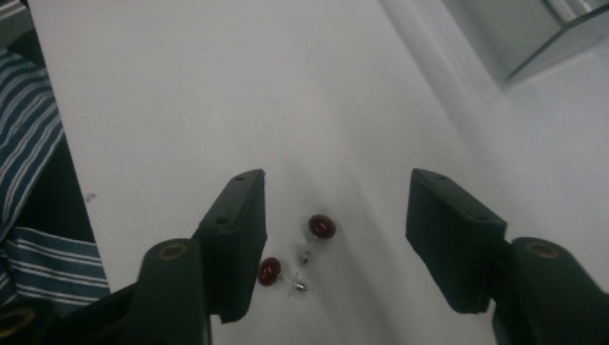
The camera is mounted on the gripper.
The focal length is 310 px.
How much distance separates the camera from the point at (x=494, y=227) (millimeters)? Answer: Approx. 66 millimeters.
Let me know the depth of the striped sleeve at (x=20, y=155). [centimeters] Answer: Approx. 18.6 centimeters.
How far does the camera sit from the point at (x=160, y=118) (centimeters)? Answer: Approx. 14.6 centimeters.
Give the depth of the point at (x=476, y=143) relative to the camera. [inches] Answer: Approx. 5.3 inches.
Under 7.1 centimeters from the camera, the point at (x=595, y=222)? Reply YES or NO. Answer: NO.
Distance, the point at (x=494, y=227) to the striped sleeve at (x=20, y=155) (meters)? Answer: Approx. 0.243 meters.
